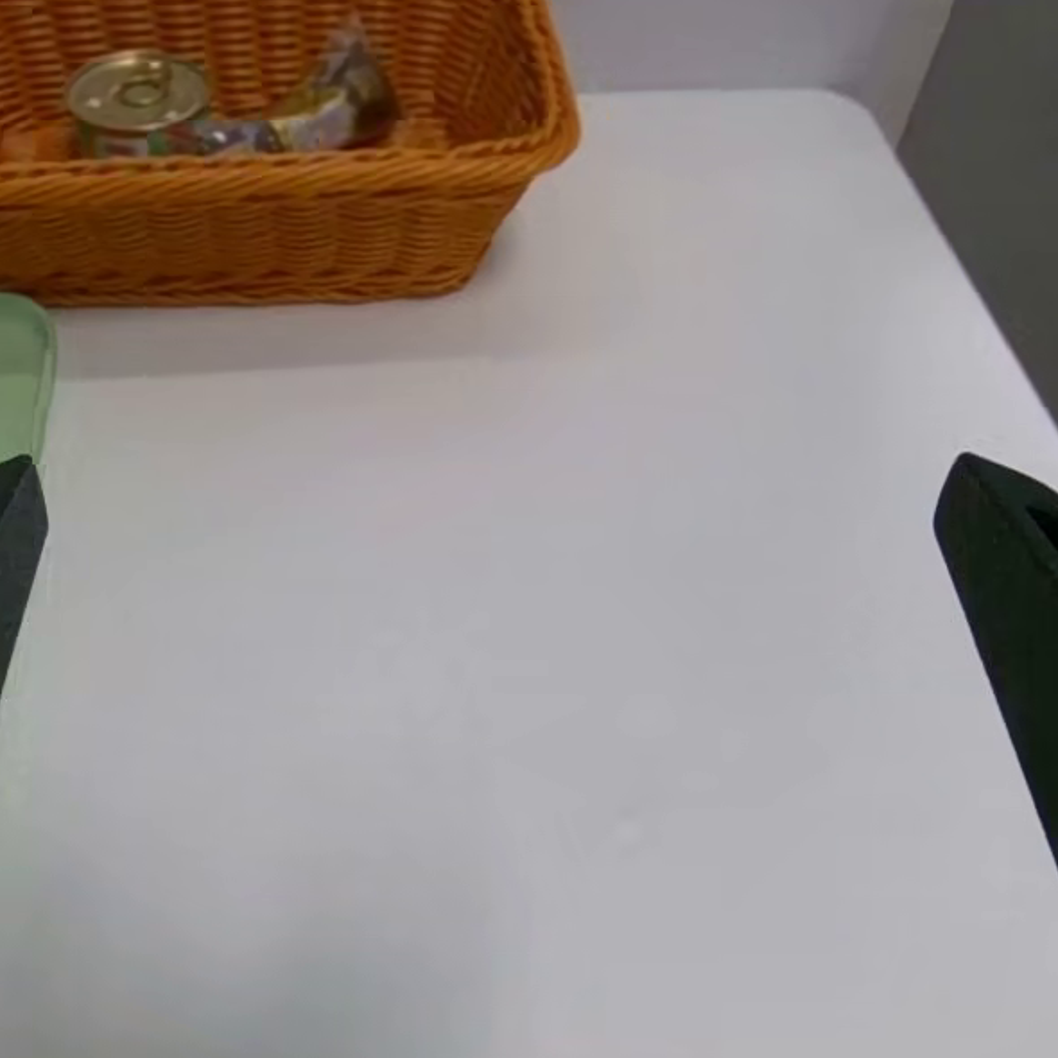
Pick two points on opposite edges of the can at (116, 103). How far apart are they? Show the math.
Actual size ~ 6.1 cm
Endpoints: (67, 105), (208, 100)
Size in the image = sqrt((208 - 67)**2 + (105 - 100)**2) = 141 px
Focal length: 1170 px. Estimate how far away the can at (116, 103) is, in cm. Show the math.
Depth = focal length * actual size / size in the image = 1170 * 6.1 / 141 = 50.6 cm
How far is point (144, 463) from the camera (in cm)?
43.9
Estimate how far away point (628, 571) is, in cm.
41.0
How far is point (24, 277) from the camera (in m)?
0.48
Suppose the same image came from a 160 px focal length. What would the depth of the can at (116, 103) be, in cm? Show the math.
Depth = focal length * actual size / size in the image = 160 * 6.1 / 141 = 6.9 cm
